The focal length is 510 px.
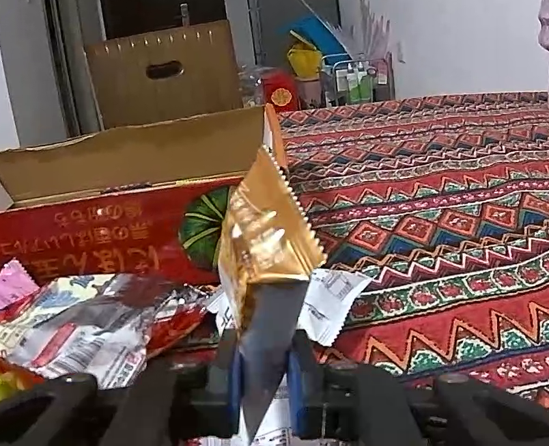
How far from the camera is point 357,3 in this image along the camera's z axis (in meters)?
2.472

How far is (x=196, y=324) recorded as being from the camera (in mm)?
281

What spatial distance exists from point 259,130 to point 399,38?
5.278ft

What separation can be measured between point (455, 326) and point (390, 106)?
0.558 metres

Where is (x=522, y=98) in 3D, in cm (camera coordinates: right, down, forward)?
(40.9, -20.5, 75.1)

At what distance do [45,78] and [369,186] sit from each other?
10.930ft

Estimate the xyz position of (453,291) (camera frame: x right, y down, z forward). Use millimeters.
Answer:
(104, 40, 281)

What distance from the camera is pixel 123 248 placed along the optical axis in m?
0.308

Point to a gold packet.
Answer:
(263, 242)

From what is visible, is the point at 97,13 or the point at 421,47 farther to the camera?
the point at 97,13

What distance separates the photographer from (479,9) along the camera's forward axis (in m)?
1.173

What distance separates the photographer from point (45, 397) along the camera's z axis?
0.079 m

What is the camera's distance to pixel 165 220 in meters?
0.302

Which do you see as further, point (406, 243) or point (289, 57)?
point (289, 57)

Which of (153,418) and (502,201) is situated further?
(502,201)

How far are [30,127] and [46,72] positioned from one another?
557mm

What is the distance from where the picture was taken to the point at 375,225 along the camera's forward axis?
37.7 centimetres

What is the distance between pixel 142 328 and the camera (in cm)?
20.2
